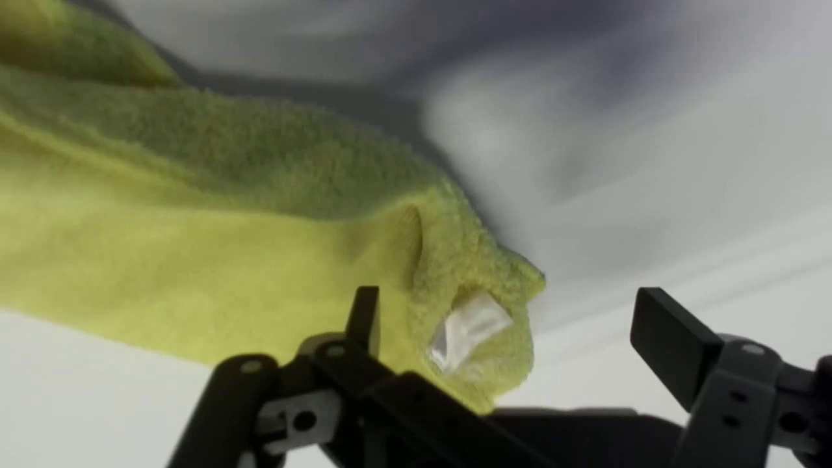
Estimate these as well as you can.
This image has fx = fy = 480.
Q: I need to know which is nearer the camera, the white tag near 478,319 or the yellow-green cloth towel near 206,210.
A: The yellow-green cloth towel
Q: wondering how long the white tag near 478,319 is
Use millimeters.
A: 34 mm
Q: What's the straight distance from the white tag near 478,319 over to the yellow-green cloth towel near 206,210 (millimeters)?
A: 100 mm
